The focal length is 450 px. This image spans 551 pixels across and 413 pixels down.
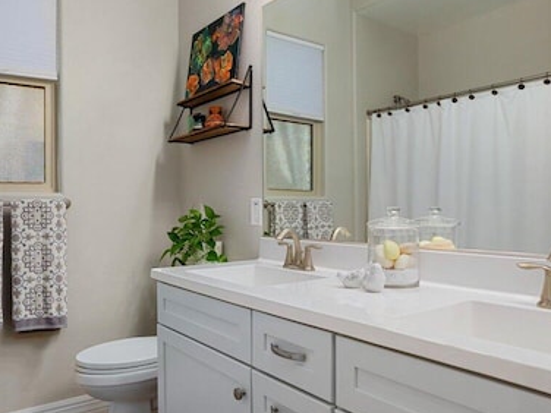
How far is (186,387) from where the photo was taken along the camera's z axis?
5.06ft

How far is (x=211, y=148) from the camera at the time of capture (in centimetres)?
243

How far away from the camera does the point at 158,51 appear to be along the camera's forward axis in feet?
8.65

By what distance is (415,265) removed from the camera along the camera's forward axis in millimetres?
1405

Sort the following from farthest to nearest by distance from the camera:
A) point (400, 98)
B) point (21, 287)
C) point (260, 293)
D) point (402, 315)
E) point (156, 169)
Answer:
point (156, 169) → point (21, 287) → point (400, 98) → point (260, 293) → point (402, 315)

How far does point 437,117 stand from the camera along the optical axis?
4.90 ft

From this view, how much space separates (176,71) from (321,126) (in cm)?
125

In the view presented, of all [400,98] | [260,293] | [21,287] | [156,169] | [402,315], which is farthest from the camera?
[156,169]

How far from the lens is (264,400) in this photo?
47.3 inches

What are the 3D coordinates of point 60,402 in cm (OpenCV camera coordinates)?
(-112, 102, 224)

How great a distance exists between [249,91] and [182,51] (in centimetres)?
80

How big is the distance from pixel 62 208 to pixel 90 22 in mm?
1032

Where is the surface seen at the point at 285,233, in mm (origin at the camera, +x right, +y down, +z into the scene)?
(33, 112, 1866)

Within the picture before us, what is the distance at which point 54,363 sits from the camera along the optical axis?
2.24m

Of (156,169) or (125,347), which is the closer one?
(125,347)

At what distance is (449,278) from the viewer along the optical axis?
55.0 inches

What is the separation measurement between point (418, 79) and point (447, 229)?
1.63ft

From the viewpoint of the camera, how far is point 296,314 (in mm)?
1098

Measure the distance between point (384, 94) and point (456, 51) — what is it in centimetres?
27

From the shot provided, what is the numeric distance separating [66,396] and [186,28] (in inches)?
84.8

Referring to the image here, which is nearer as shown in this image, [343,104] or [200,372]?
[200,372]

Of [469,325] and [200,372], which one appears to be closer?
[469,325]

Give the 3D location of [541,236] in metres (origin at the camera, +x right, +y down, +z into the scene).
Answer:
(0.69, 0.08, 1.25)
